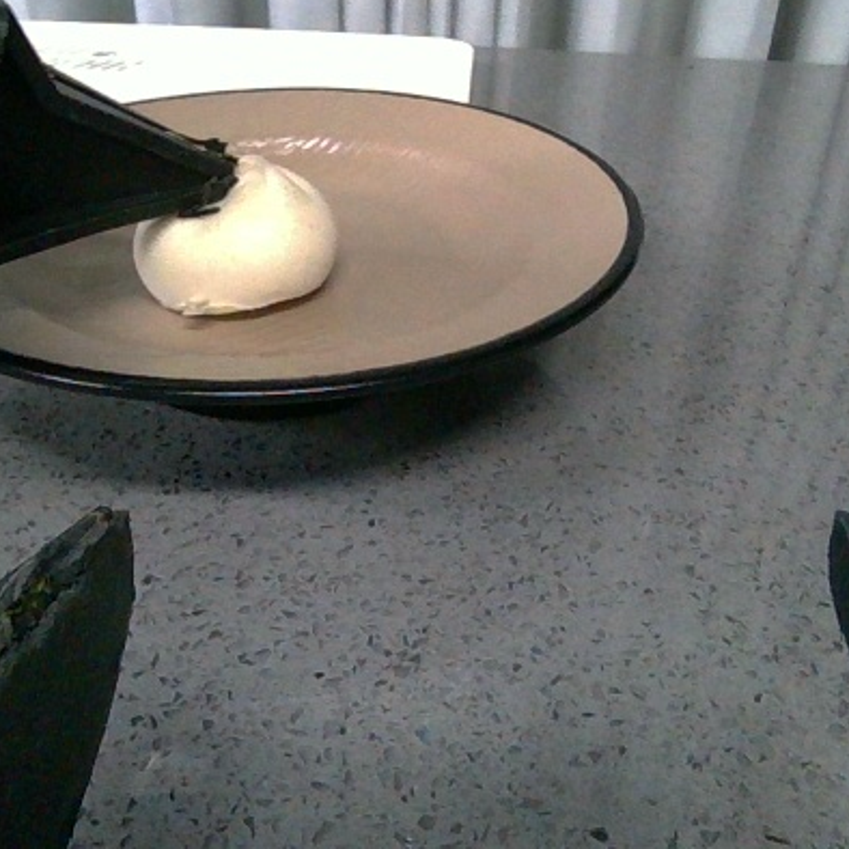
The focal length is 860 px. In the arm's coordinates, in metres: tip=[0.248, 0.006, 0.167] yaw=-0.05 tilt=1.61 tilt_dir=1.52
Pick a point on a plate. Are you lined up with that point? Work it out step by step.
Plate: pixel (490, 229)
Where the gripper would land, going straight down: below the picture
Error right in the picture ≈ 0.023 m
Error up in the picture ≈ 0.189 m
Picture right, in the arm's axes = (cos(yaw), sin(yaw)) = (cos(-0.05), sin(-0.05)) = (0.999, -0.050)
Picture up, in the arm's axes = (-sin(yaw), cos(yaw)) = (0.050, 0.999)
Move = error right × picture right + error up × picture up = 0.023 × (0.999, -0.050) + 0.189 × (0.050, 0.999) = (0.032, 0.188) m
New position = tip + move = (0.248, 0.006) + (0.032, 0.188) = (0.280, 0.194) m
Length of the move = √(0.032² + 0.188²) = 0.191 m
Lined up (within 0.02 m)? 0.191 ≥ 0.02, so no
